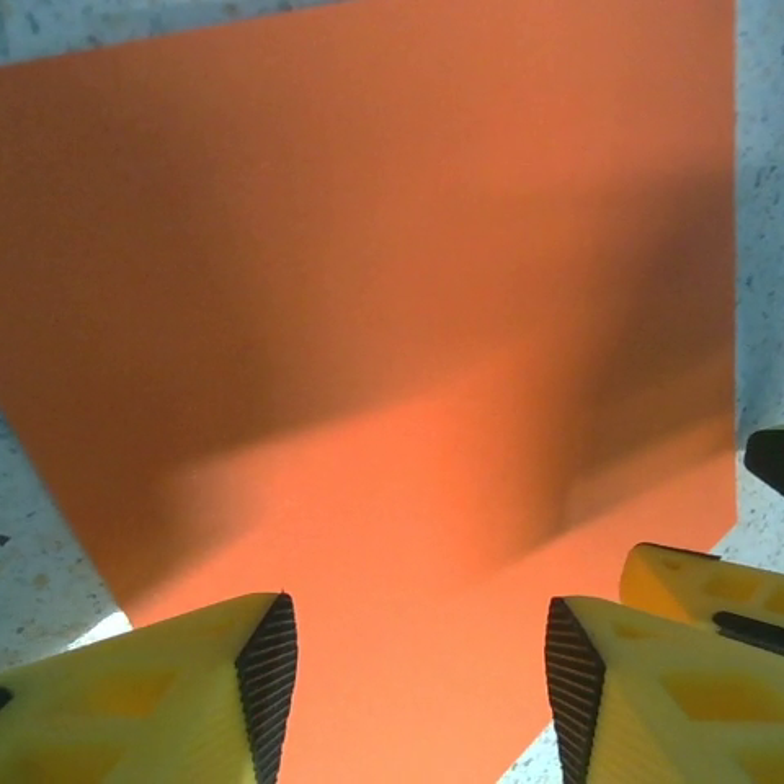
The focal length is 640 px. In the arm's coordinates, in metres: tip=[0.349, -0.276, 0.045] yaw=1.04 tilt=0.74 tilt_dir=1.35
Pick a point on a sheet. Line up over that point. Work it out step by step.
Sheet: pixel (379, 294)
Going straight down, the gripper lands at: (306, 543)
Gap right in the image ≈ 0.016 m
Gap up in the image ≈ 0.044 m
Image right, in the arm's axes = (cos(yaw), sin(yaw)) = (cos(1.04), sin(1.04)) = (0.506, 0.862)
Image up, in the arm's axes = (-sin(yaw), cos(yaw)) = (-0.862, 0.506)
Move = gap right × image right + gap up × image up = 0.016 × (0.506, 0.862) + 0.044 × (-0.862, 0.506) = (-0.030, 0.036) m
Target = tip + move = (0.349, -0.276) + (-0.030, 0.036) = (0.319, -0.240) m
Length of the move = √((-0.030)² + 0.036²) = 0.047 m
Lined up to begin with (within 0.02 m)? 0.047 ≥ 0.02, so no
